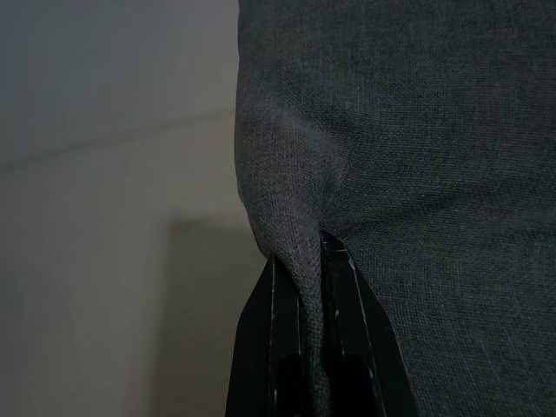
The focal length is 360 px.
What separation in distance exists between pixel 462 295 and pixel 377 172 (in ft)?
0.143

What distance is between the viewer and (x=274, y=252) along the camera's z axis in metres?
0.082

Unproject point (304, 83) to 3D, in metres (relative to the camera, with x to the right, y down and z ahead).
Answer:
(0.009, -0.041, 0.118)

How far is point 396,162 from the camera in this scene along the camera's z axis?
0.112 m

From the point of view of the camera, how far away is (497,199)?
0.110m

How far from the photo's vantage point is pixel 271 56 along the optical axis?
126 mm

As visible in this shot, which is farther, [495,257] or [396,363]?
[495,257]

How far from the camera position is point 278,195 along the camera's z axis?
0.297ft

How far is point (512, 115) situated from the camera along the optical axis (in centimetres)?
11.2

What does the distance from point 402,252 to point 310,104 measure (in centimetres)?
5.5

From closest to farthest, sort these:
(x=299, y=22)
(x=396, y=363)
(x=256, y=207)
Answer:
(x=396, y=363), (x=256, y=207), (x=299, y=22)

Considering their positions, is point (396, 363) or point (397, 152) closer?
point (396, 363)

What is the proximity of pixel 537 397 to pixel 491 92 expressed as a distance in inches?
3.43

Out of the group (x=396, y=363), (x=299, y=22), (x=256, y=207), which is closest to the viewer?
(x=396, y=363)

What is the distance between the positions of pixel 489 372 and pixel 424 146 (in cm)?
6.5

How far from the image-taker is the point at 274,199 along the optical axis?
0.296ft

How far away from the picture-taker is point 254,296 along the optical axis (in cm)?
7.6

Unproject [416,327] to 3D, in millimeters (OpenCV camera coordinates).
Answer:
(37, 33, 96)

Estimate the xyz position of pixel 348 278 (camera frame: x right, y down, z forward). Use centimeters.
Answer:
(1.5, 1.6, 7.8)

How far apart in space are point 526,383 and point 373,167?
69mm

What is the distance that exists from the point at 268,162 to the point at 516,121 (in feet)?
0.264

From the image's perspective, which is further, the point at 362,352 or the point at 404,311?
the point at 404,311

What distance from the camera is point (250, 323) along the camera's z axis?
70 mm
